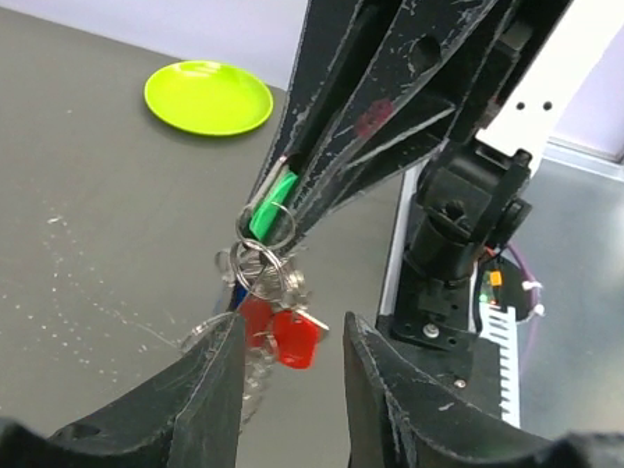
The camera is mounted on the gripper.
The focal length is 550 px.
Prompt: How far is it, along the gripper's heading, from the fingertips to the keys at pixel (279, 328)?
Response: 1.2 centimeters

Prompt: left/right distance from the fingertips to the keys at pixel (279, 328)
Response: left 0.4 centimeters

